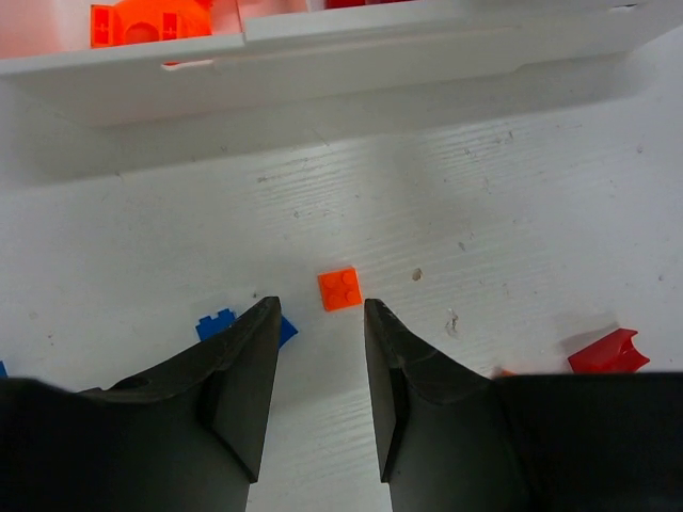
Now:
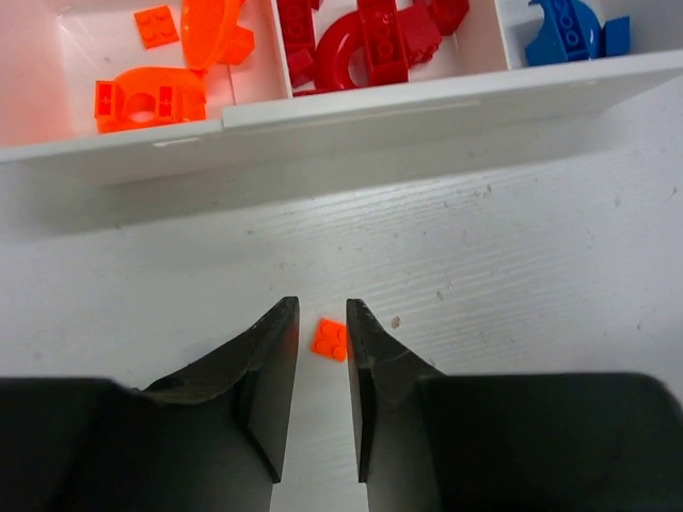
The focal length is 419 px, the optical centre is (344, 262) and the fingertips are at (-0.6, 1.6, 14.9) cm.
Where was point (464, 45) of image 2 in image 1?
out of view
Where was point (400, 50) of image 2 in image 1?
out of view
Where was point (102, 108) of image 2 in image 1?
[99, 36]
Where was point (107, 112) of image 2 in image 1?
[104, 41]
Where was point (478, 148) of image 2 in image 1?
[499, 92]
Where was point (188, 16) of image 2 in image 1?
out of view
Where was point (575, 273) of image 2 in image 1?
[598, 223]
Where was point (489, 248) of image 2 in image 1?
[511, 196]
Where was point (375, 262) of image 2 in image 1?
[394, 211]
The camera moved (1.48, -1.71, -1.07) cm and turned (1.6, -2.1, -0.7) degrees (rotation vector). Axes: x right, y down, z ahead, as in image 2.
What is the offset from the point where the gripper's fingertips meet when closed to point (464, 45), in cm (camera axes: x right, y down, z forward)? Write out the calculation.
Match in image 1: out of view, so can't triangulate
Depth ≈ 19.0 cm
Right of the camera ≈ 5.5 cm
Down from the camera ≈ -10.0 cm
From the fingertips = (right, down, depth) - fingertips = (5.5, -10.0, 19.0) - (-0.6, 1.6, 14.9) = (6.1, -11.6, 4.1) cm
Between the fingers? no
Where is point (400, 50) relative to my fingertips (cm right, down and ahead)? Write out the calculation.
Match in image 1: out of view, so can't triangulate
Depth ≈ 17.4 cm
Right of the camera = (x - centre x) · depth / focal length = (400 - 344) · 17.4 / 419 = 2.3 cm
Down from the camera = (y - centre y) · depth / focal length = (50 - 262) · 17.4 / 419 = -8.8 cm
From the fingertips = (right, down, depth) - fingertips = (2.3, -8.8, 17.4) - (-0.6, 1.6, 14.9) = (2.9, -10.4, 2.5) cm
Between the fingers? no
